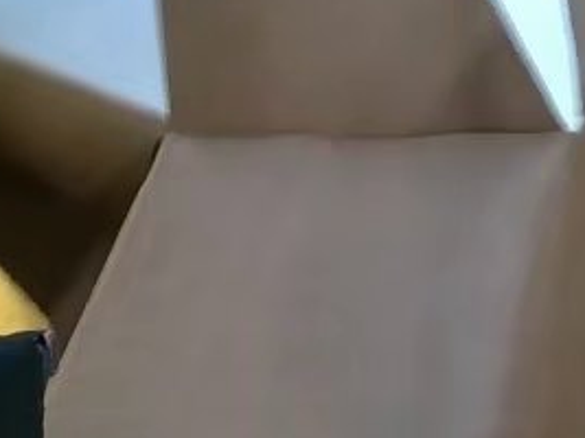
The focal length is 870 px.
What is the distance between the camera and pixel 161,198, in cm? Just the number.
20.6
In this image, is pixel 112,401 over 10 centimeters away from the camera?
Yes.
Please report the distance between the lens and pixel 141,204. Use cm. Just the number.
20.5
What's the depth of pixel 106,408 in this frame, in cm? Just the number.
16.0
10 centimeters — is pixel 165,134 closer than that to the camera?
No.
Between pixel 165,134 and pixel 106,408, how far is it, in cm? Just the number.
9.2
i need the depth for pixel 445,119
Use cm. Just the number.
20.4
